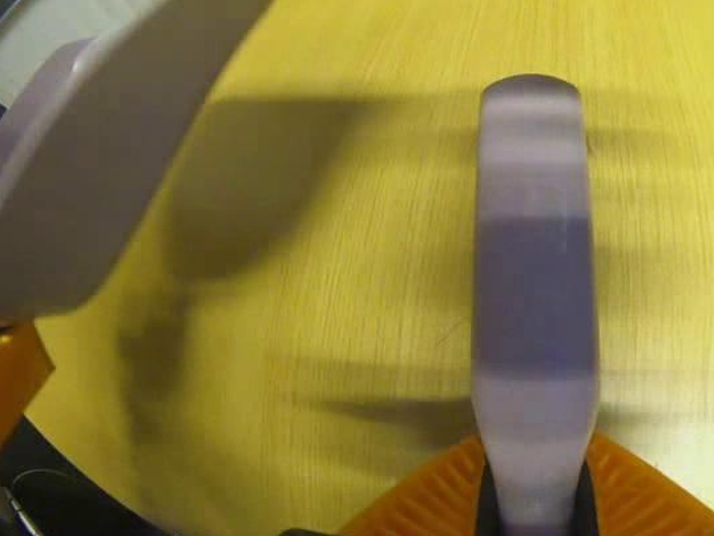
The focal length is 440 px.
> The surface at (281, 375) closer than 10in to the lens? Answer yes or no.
yes
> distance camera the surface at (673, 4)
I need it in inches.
approx. 6.8in
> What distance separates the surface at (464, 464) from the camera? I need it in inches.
approx. 4.4in
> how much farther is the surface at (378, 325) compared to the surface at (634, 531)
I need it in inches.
approx. 4.9in
